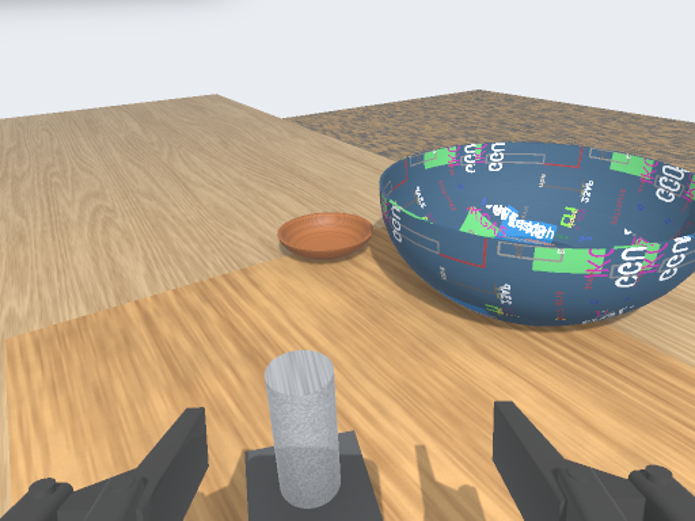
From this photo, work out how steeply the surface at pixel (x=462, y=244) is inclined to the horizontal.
About 88 deg.
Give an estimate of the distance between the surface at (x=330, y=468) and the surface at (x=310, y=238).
About 0.308m.
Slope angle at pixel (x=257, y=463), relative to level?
About 0 deg.
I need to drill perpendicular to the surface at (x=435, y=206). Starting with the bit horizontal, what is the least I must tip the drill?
About 34 deg.
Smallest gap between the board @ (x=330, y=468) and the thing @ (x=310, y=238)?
About 0.202m.
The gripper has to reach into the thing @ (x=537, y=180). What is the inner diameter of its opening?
About 0.233m.
